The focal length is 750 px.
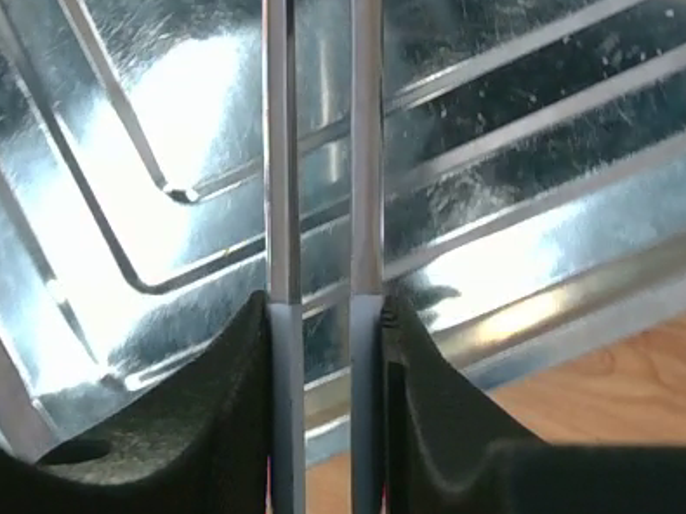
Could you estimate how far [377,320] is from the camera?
5.05 inches

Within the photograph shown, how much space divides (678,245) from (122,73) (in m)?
0.168

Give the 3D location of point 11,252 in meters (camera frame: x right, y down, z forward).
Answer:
(-0.100, -0.002, 0.227)

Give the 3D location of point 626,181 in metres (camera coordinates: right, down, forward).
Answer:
(0.082, -0.022, 0.211)

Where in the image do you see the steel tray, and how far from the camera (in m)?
(678,151), 0.208 m

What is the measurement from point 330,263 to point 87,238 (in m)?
0.073

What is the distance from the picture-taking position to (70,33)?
0.212 meters

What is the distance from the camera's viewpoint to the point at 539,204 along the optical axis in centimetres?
21.4

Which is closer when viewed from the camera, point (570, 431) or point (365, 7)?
point (365, 7)

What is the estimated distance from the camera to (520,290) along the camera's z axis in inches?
8.68

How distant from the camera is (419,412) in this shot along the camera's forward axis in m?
0.088

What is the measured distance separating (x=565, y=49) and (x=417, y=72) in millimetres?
42

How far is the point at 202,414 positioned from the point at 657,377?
0.581ft

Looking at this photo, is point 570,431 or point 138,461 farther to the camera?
point 570,431

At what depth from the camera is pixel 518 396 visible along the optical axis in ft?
0.750

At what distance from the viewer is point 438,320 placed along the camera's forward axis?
0.224 metres

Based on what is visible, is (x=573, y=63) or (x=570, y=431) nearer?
(x=573, y=63)

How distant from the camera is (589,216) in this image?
0.703ft
